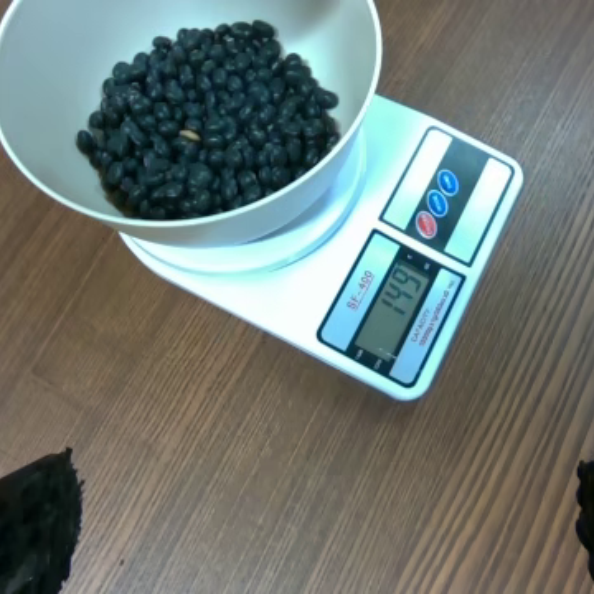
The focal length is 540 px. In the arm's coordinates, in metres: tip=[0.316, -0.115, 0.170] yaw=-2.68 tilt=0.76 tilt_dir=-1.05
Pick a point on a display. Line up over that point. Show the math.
Display: pixel (393, 309)
Where the gripper would land: (358, 473)
Error right in the image ≈ 0.018 m
Error up in the image ≈ 0.081 m
Image right, in the arm's axes = (cos(yaw), sin(yaw)) = (cos(-2.68), sin(-2.68)) = (-0.895, -0.445)
Image up, in the arm's axes = (-sin(yaw), cos(yaw)) = (0.445, -0.895)
Move = error right · image right + error up · image up = 0.018 · (-0.895, -0.445) + 0.081 · (0.445, -0.895) = (0.020, -0.081) m
Goal = tip + move = (0.316, -0.115) + (0.020, -0.081) = (0.336, -0.196) m
Length of the move = √(0.020² + (-0.081)²) = 0.083 m
Lined up to begin with (within 0.02 m)? 0.083 ≥ 0.02, so no
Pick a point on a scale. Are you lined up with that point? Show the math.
Scale: pixel (306, 322)
Where the gripper would land: (358, 473)
Error right in the image ≈ -0.027 m
Error up in the image ≈ 0.072 m
Image right, in the arm's axes = (cos(yaw), sin(yaw)) = (cos(-2.68), sin(-2.68)) = (-0.895, -0.445)
Image up, in the arm's axes = (-sin(yaw), cos(yaw)) = (0.445, -0.895)
Move = error right · image right + error up · image up = -0.027 · (-0.895, -0.445) + 0.072 · (0.445, -0.895) = (0.056, -0.052) m
Goal = tip + move = (0.316, -0.115) + (0.056, -0.052) = (0.372, -0.167) m
Length of the move = √(0.056² + (-0.052)²) = 0.076 m
Lined up (within 0.02 m)? 0.076 ≥ 0.02, so no
